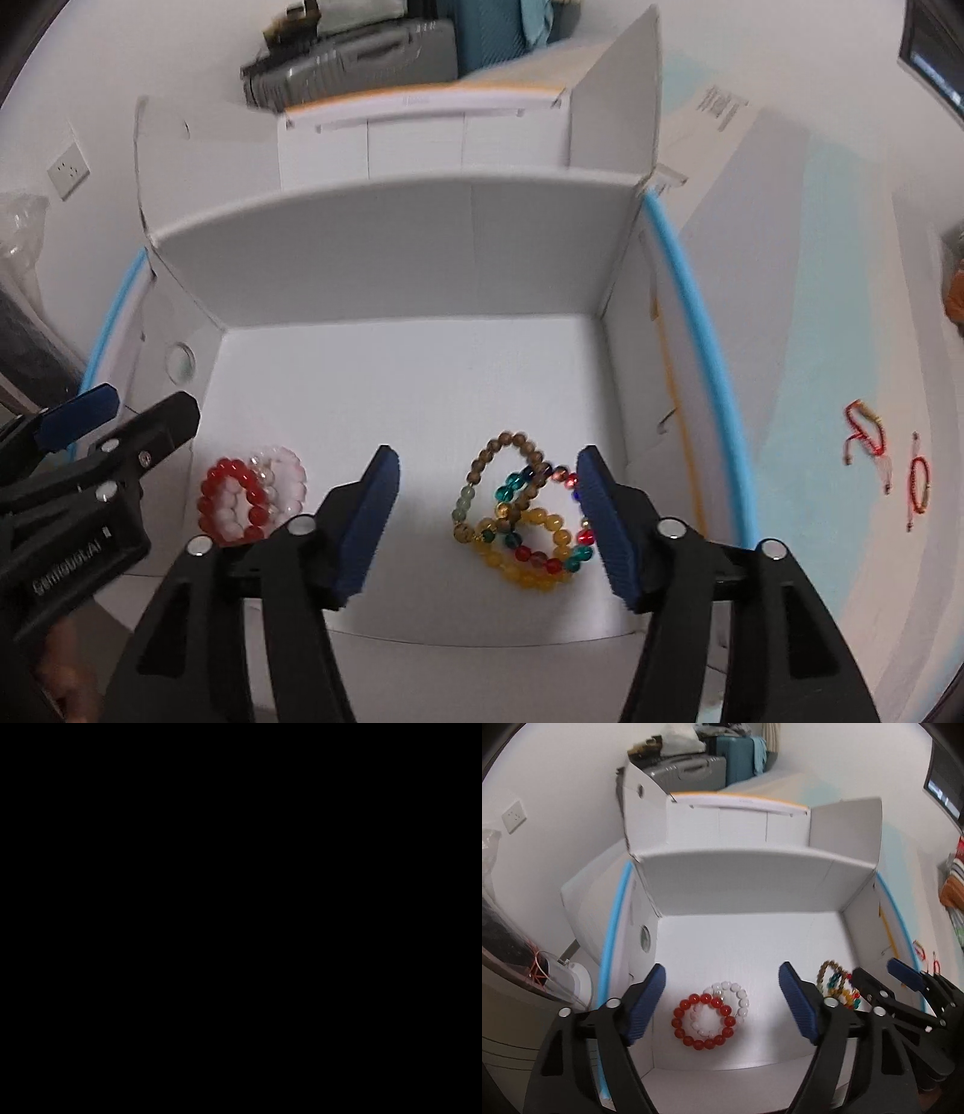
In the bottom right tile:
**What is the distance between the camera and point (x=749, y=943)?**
About 26.1 centimeters

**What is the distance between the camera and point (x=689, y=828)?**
About 36.5 centimeters

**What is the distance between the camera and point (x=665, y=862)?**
About 18.6 centimeters

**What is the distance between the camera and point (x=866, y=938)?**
About 23.0 centimeters

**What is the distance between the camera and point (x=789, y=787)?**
About 69.0 centimeters

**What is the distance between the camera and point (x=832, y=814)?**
About 29.0 centimeters

